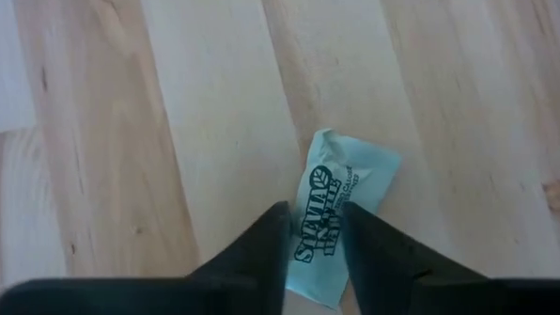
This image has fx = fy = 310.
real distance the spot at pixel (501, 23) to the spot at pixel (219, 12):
11 cm
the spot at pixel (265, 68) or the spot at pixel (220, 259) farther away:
the spot at pixel (265, 68)
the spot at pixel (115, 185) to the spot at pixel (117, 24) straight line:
6 cm
